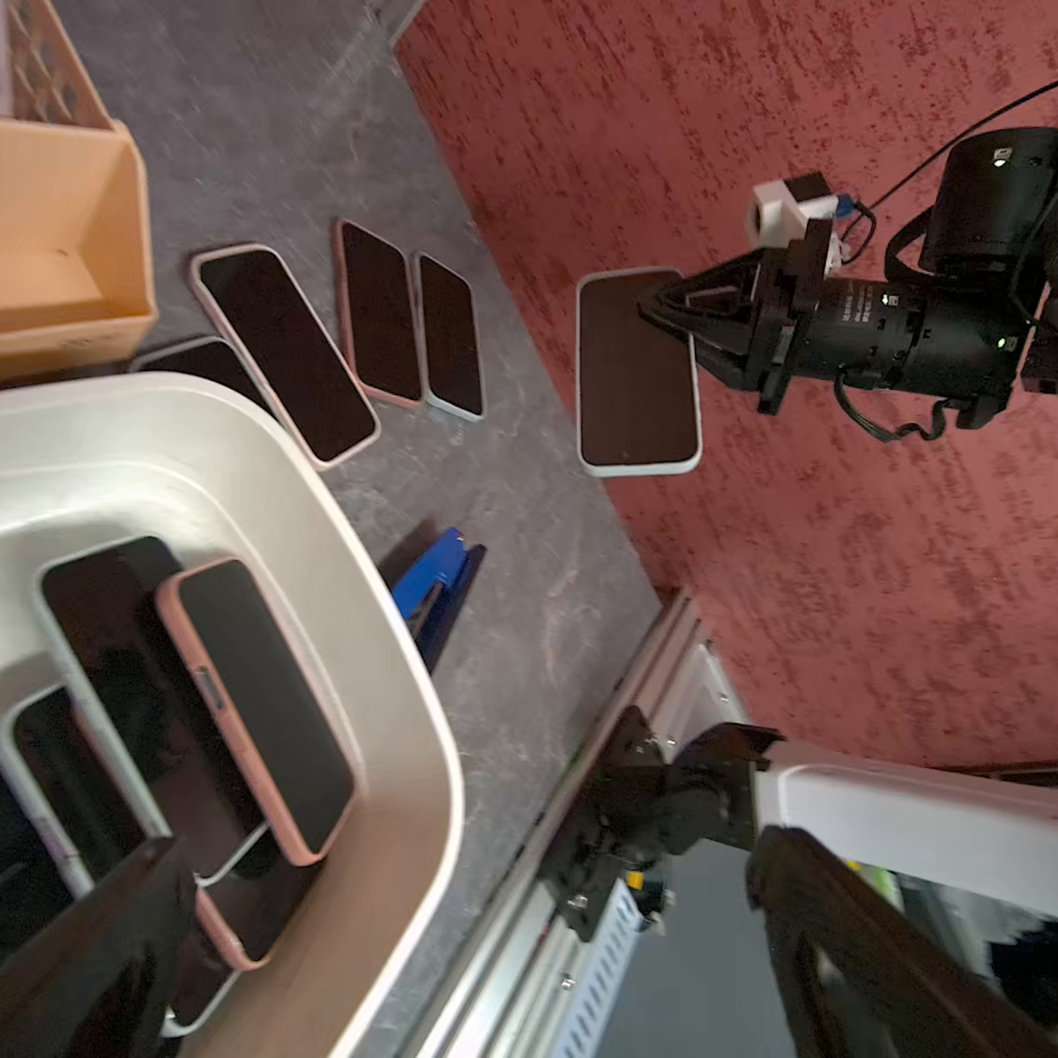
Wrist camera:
[request] How wide do my fingers need to spread to hold the pale-cased phone? [millimetres] Roughly is fine. Just the number.
[reply] 75
